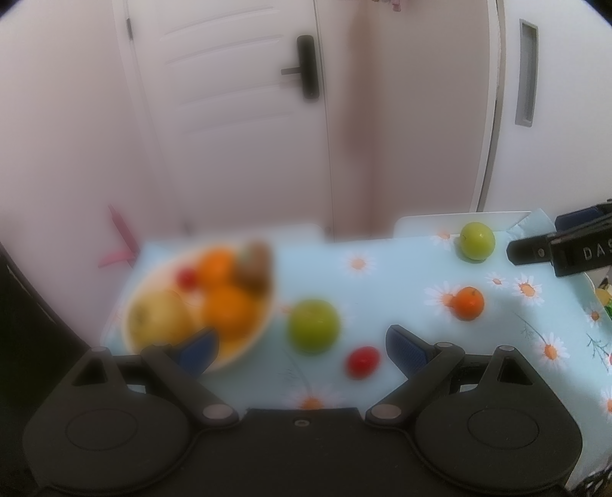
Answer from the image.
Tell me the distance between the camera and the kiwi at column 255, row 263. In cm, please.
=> The kiwi at column 255, row 263 sits about 30.8 cm away.
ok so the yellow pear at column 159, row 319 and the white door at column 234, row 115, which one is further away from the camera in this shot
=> The white door, I'd say.
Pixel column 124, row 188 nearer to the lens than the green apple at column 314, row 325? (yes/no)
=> no
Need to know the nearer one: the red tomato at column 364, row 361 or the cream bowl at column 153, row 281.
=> The nearer one is the red tomato.
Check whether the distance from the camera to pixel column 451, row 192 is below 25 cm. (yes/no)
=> no
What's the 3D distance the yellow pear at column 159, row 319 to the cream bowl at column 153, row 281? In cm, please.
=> 12.7 cm
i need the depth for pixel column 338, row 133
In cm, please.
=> Around 112.4 cm.
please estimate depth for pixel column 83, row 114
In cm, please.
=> Looks like 66.1 cm.
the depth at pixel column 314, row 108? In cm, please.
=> 104.8 cm from the camera.
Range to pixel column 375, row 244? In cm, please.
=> Roughly 40.7 cm.
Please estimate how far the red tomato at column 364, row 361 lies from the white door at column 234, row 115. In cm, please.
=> Roughly 113.1 cm.
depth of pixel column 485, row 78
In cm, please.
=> It's roughly 31.0 cm from the lens.
